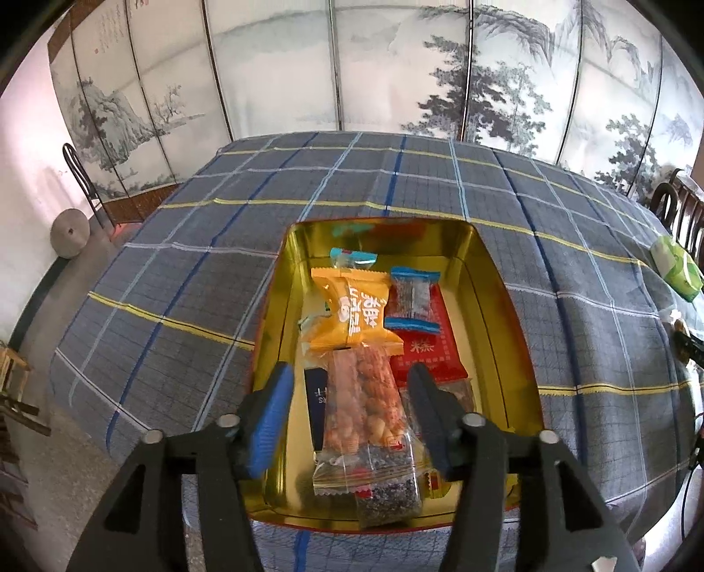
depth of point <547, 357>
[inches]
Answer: 7.6
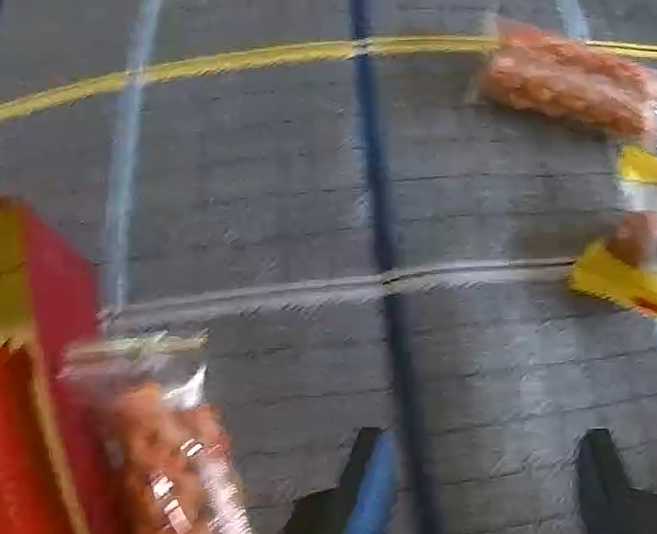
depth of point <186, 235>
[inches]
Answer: 8.6
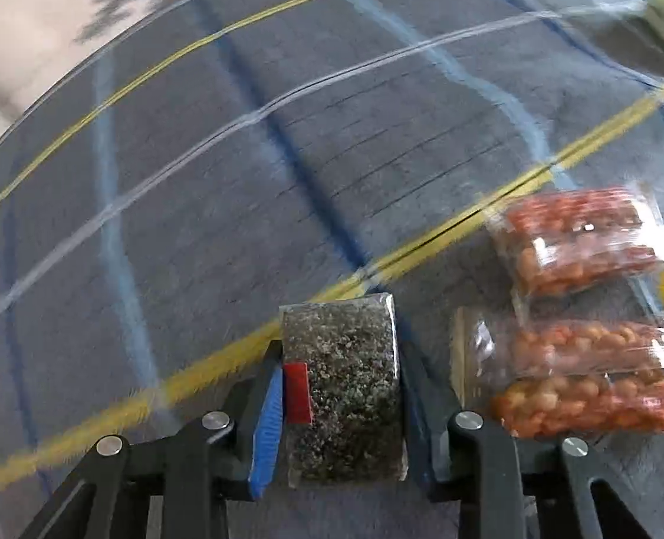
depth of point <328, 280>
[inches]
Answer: 5.5
